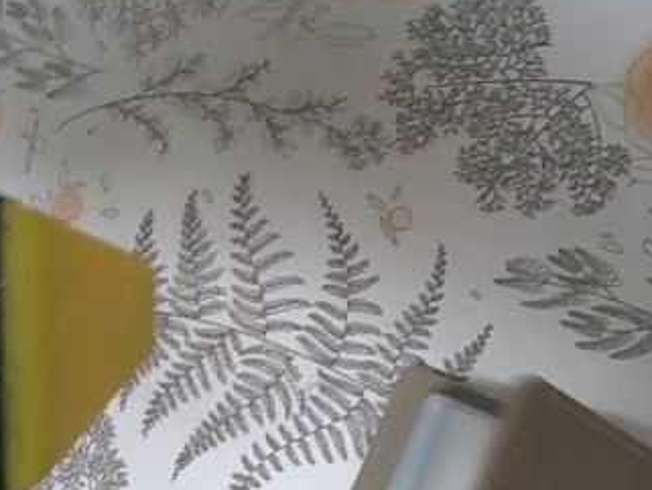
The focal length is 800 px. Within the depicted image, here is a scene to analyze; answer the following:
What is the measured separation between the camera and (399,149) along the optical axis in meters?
0.25

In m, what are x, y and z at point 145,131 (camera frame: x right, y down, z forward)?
(-0.065, -0.041, 0.287)

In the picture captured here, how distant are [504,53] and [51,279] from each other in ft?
0.62

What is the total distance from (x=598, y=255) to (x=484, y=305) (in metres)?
0.03

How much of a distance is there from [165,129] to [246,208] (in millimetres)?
46

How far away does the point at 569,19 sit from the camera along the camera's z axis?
245 mm

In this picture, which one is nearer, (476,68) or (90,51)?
(476,68)

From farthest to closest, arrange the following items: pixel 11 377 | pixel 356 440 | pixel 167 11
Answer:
pixel 167 11 > pixel 356 440 > pixel 11 377

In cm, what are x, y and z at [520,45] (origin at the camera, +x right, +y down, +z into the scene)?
(5.9, -6.0, 24.8)

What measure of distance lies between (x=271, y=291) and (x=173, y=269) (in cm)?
3.7

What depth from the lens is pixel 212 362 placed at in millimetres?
255

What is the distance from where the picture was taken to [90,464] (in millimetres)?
260

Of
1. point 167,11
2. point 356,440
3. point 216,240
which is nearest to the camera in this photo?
point 356,440

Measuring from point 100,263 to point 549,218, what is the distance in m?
0.16

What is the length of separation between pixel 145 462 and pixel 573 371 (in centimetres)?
13.7

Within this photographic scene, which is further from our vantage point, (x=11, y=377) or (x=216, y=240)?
(x=216, y=240)

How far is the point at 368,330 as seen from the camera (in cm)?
24.1

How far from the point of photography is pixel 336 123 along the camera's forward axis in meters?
0.26

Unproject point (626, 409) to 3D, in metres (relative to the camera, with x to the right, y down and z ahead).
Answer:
(0.081, 0.044, 0.212)

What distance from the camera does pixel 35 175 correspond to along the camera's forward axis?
0.979ft

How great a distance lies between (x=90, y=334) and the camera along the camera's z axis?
0.338ft

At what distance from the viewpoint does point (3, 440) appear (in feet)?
0.29

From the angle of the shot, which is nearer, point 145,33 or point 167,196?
point 167,196
